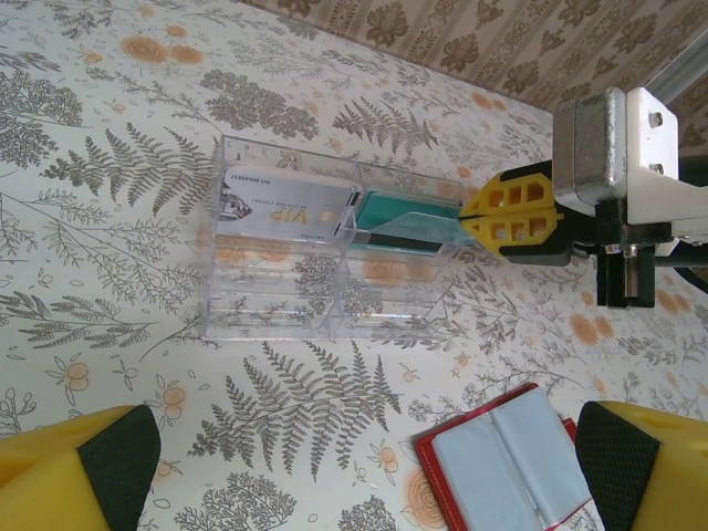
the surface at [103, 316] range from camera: 28.2 cm
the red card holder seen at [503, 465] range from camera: 34.0 cm
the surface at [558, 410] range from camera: 41.0 cm
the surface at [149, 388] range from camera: 27.1 cm
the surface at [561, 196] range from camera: 16.7 cm
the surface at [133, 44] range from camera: 42.8 cm
